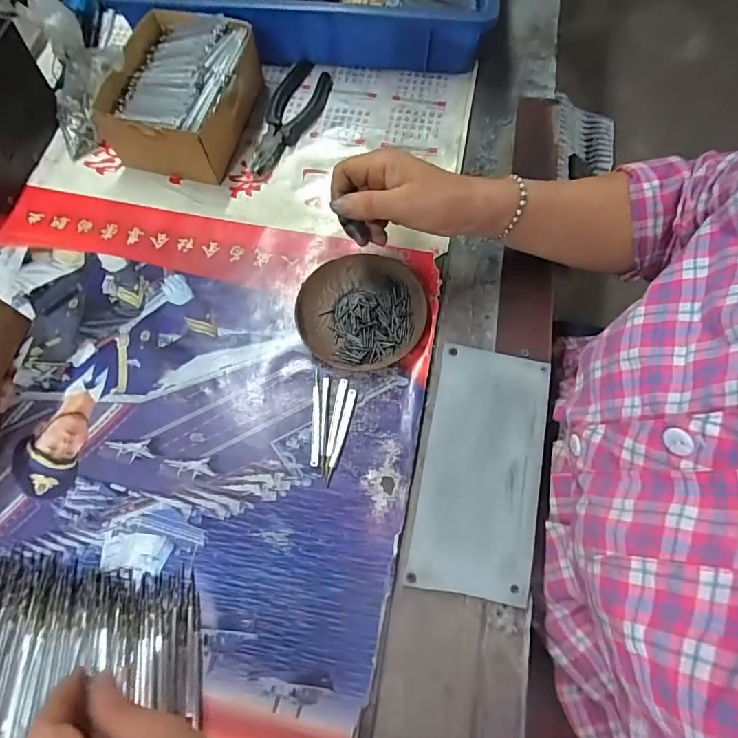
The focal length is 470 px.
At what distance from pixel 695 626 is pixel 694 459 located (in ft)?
0.25

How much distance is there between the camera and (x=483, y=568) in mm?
367

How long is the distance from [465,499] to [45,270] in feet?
1.49

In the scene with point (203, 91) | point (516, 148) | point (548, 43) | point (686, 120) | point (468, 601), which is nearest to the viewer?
point (468, 601)

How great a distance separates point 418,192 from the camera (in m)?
0.36

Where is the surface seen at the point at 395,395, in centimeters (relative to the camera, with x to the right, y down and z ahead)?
(2.4, 2.3, 41.7)

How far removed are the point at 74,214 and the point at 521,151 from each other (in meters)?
0.48

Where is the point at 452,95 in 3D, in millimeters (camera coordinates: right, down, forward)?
(98, -320, 534)

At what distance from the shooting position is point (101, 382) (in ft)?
1.38

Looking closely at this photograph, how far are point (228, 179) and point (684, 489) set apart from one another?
1.565 ft

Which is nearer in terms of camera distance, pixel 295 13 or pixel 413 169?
pixel 413 169

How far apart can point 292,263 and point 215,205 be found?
0.11 m

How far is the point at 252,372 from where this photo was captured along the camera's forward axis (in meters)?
0.42

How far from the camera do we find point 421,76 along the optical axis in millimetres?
541

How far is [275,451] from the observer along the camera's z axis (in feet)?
1.32

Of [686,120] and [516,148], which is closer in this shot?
[516,148]

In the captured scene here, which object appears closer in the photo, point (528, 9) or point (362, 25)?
point (362, 25)

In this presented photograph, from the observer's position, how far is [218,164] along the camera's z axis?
0.47m

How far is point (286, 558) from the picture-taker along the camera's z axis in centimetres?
37.6

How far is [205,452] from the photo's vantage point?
1.324 feet

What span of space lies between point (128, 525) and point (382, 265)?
1.039ft

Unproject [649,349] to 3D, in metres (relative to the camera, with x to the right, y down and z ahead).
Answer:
(0.174, -0.013, 0.293)

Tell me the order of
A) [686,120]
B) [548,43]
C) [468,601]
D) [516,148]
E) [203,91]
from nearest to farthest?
1. [468,601]
2. [203,91]
3. [516,148]
4. [548,43]
5. [686,120]
